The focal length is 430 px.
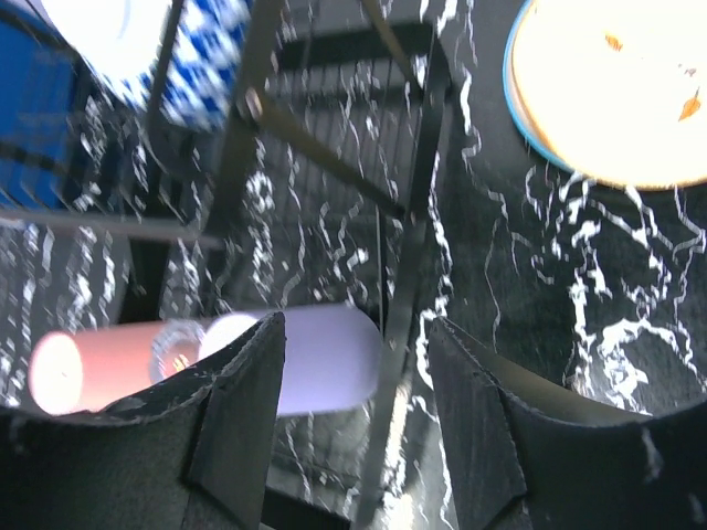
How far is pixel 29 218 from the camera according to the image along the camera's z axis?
0.202m

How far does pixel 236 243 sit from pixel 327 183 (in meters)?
0.122

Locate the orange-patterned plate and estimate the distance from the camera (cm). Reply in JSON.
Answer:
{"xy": [619, 88], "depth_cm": 31.0}

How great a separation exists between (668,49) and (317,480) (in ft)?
1.438

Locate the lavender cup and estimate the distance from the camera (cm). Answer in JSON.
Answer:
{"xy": [315, 359], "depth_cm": 28.1}

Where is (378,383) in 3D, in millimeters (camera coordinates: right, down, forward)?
(17, 97, 367)

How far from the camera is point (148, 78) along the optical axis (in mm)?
185

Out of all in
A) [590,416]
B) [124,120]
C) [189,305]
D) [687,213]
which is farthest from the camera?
[124,120]

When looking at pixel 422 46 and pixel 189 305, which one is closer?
pixel 422 46

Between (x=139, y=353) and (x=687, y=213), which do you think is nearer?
(x=687, y=213)

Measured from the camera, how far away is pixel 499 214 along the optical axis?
35.3cm

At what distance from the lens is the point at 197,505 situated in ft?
0.240

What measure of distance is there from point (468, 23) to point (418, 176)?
0.166m

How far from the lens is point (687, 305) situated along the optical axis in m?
0.291

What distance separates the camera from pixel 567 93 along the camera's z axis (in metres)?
0.316

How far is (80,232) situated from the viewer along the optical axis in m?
0.605

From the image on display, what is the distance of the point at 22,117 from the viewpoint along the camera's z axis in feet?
1.938

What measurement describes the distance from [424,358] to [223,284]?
0.234m

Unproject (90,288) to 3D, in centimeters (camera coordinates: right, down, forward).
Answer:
(-35.2, 2.5, 56.4)
